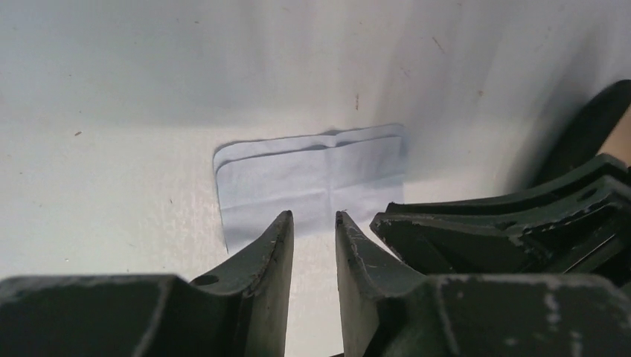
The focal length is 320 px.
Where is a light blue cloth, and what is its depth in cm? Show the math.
Location: (316, 175)
Edge pixels: (219, 200), (403, 174)
Size in pixels = √((403 - 219)² + (200 - 174)²) = 186 px
Actual size ≈ 13.3 cm
Distance = focal length · actual size / size in pixels = 320 · 13.3 / 186 = 22.9 cm
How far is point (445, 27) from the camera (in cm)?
20.6
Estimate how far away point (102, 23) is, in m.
0.141
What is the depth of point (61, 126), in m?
0.151
